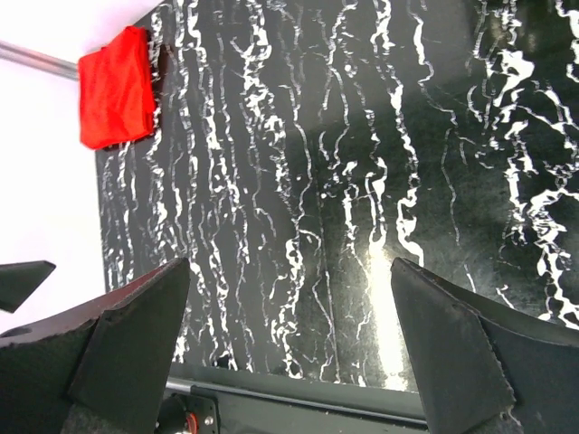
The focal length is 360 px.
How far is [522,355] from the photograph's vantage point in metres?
0.066

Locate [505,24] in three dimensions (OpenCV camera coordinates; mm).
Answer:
(223, -206, 368)

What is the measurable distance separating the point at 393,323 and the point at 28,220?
2.527 ft

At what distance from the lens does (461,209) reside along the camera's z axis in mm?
392

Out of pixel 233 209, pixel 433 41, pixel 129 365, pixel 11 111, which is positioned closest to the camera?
pixel 129 365

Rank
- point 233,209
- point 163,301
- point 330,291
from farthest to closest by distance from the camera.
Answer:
point 233,209 > point 330,291 > point 163,301

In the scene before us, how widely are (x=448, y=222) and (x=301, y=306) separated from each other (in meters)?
0.232

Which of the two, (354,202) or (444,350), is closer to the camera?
(444,350)

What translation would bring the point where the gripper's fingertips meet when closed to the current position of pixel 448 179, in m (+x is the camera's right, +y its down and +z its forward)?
(0.178, -0.066, 0.251)

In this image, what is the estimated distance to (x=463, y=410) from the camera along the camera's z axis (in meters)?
0.089

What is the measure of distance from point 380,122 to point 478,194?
0.146m

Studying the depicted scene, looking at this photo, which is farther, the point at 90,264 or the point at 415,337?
the point at 90,264

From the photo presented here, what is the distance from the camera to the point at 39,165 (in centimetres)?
78.3

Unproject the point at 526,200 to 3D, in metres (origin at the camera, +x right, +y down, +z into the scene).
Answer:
(0.238, -0.021, 0.359)

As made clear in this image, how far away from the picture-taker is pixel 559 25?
0.342 meters

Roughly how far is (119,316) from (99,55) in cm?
87.5

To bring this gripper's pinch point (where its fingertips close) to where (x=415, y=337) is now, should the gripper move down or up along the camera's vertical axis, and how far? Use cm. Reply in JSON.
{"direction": "down", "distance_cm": 2.1}

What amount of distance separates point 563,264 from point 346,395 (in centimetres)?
30.5

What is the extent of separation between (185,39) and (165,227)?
355 mm

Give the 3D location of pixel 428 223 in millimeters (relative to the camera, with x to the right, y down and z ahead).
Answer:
(158, 3, 413)

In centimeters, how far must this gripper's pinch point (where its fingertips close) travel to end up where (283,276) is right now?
38.5

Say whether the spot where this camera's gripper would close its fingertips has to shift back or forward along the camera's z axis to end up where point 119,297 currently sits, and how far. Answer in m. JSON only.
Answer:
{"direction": "back", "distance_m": 0.049}

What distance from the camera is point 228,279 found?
0.594 m

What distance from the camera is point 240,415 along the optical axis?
579 mm

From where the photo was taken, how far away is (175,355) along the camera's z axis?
673mm

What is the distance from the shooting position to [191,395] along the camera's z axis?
2.081 feet

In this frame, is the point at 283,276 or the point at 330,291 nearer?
the point at 330,291
